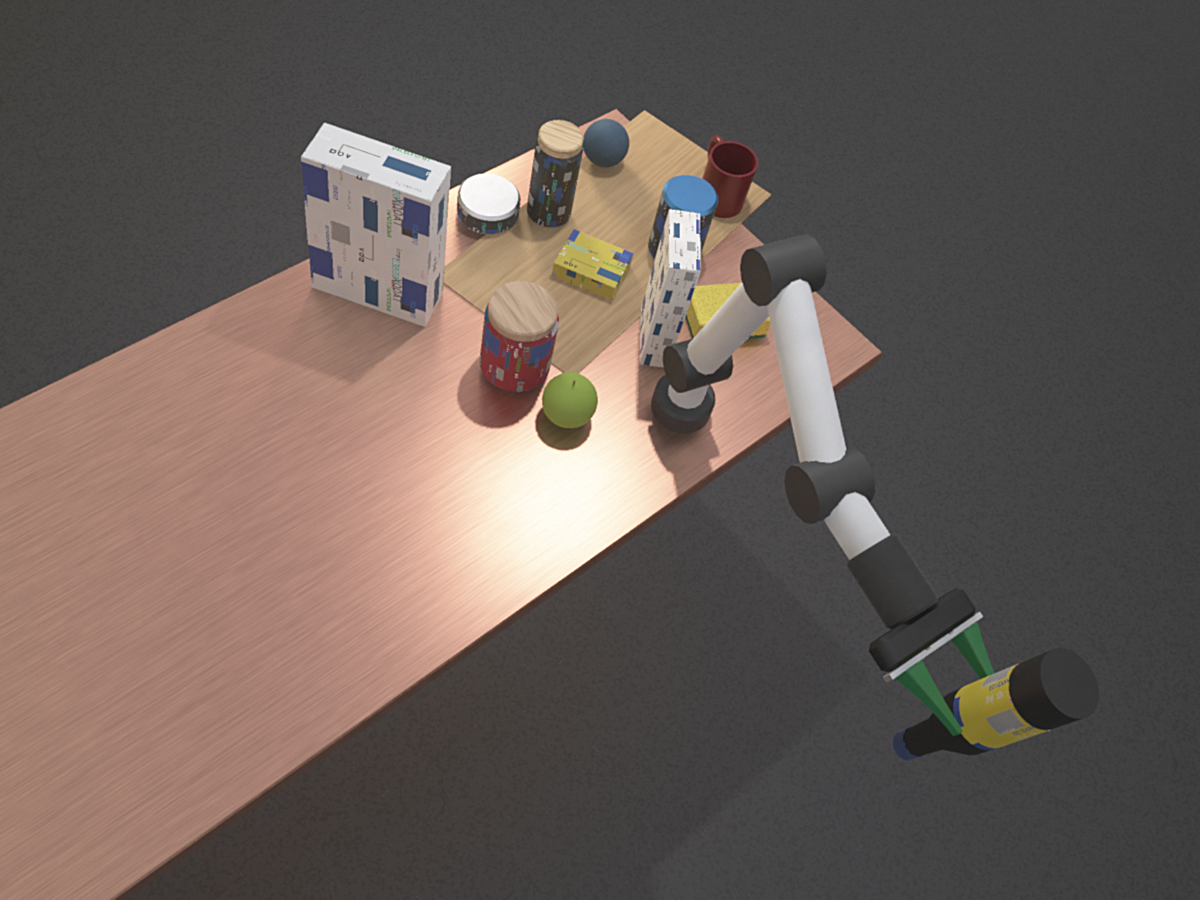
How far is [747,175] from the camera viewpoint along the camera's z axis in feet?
5.25

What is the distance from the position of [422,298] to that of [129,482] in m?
0.40

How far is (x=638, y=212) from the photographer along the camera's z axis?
1644 mm

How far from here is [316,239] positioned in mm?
1410

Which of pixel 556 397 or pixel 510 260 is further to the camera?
pixel 510 260

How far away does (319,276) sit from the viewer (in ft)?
4.81

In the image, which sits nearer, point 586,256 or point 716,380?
point 716,380

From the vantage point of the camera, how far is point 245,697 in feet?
3.93

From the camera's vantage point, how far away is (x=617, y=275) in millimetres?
1541

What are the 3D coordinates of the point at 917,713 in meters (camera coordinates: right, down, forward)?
(0.543, 0.450, 2.005)

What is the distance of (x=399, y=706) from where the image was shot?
187.3 centimetres

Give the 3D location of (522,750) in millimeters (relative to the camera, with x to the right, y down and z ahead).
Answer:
(-123, 478, 1866)

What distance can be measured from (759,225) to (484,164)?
0.61 metres

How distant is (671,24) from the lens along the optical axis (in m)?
2.90

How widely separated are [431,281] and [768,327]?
0.44 metres

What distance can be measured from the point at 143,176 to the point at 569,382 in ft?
4.62

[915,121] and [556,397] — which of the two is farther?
[915,121]

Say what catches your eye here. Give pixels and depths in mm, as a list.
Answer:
- bottle (1008, 707): 998 mm
- mug (726, 183): 1608 mm
